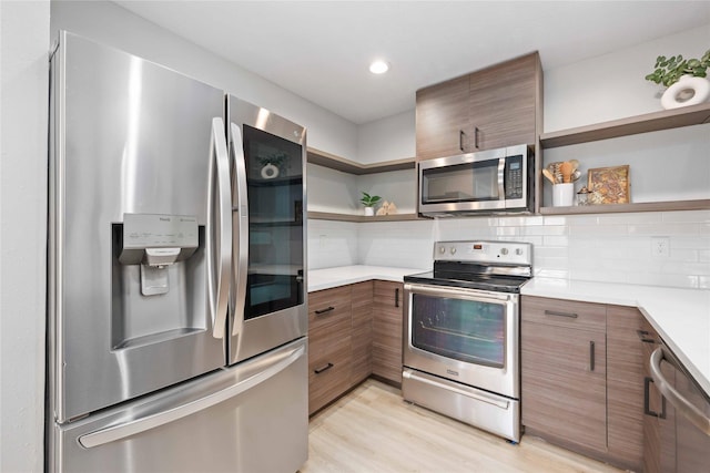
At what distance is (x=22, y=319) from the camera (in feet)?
2.87

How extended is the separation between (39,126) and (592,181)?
2.74 metres

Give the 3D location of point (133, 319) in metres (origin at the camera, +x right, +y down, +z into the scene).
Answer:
(-0.71, 0.27, 1.02)

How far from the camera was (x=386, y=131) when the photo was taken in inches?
124

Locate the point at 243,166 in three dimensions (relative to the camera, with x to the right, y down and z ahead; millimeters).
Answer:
(-421, -264, 1208)

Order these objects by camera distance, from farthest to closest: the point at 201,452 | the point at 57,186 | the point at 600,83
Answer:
1. the point at 600,83
2. the point at 201,452
3. the point at 57,186

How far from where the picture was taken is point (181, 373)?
1.09 metres

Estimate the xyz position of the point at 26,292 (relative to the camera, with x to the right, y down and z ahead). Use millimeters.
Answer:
(-903, 155, 879)

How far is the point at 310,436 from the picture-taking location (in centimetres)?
194

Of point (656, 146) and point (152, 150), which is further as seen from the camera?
point (656, 146)

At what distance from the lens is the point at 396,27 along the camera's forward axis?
1814 mm

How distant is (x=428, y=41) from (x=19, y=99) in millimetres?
1915

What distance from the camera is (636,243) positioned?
6.55ft

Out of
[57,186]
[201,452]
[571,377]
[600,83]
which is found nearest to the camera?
[57,186]

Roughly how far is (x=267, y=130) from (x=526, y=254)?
194 centimetres

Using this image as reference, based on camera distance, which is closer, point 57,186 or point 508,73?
point 57,186

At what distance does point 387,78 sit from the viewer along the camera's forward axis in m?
2.39

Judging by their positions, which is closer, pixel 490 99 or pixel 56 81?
pixel 56 81

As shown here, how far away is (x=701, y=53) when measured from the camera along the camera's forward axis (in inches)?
72.1

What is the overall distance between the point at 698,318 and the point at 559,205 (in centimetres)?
100

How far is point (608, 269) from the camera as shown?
6.81 feet

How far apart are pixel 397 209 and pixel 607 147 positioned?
5.29 ft

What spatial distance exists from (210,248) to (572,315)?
5.90 feet
